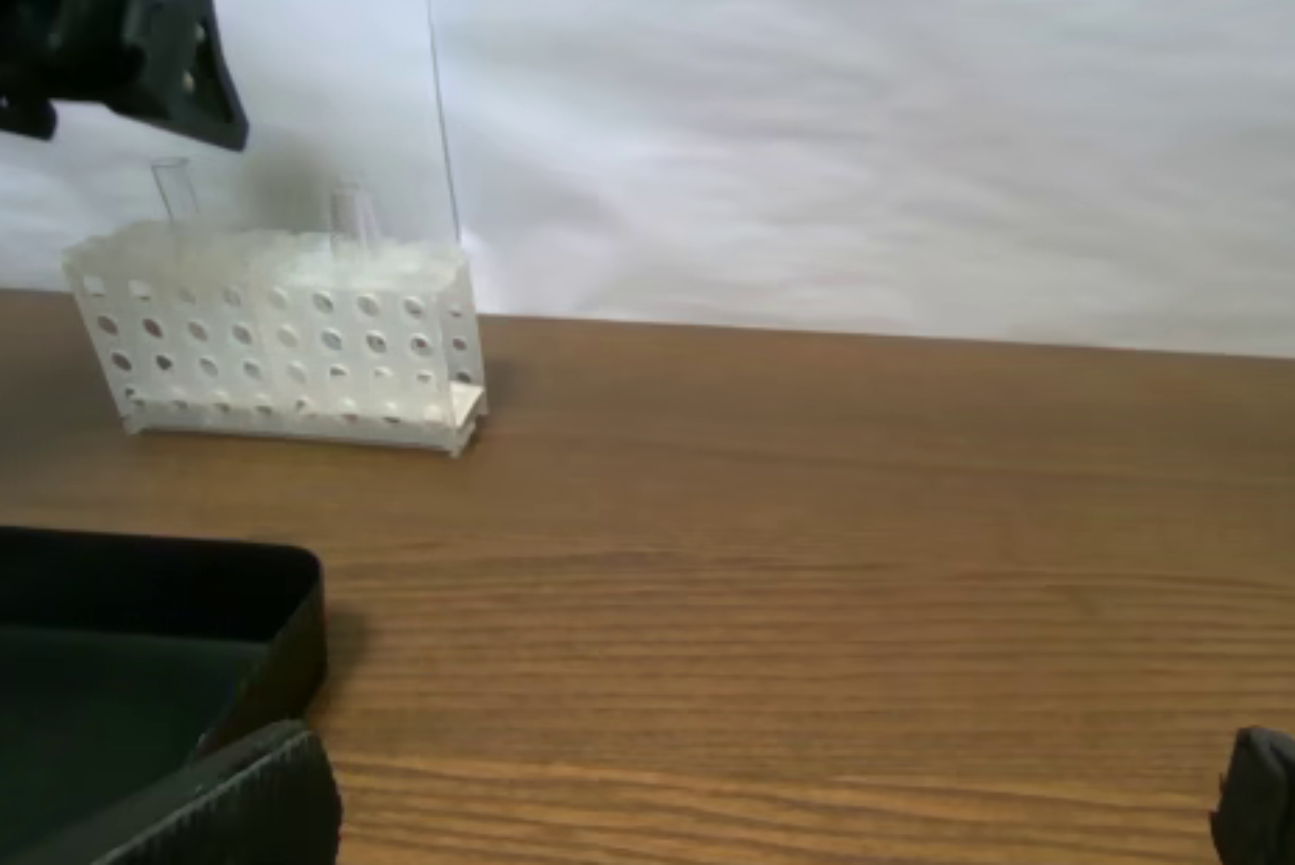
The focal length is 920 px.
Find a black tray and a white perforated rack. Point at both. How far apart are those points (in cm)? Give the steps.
Black tray: at (90, 650), depth ≈ 34.0 cm
White perforated rack: at (269, 334), depth ≈ 44.5 cm
Offset in the image plane ≈ 13.8 cm
Depth offset = 44.5 - 34.0 = 10.5 cm
Distance = √(offset in the image plane² + depth offset²) = √(13.8² + 10.5²) = 17.3 cm
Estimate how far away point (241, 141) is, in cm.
39.9
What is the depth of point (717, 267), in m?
0.611
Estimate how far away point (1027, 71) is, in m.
0.542
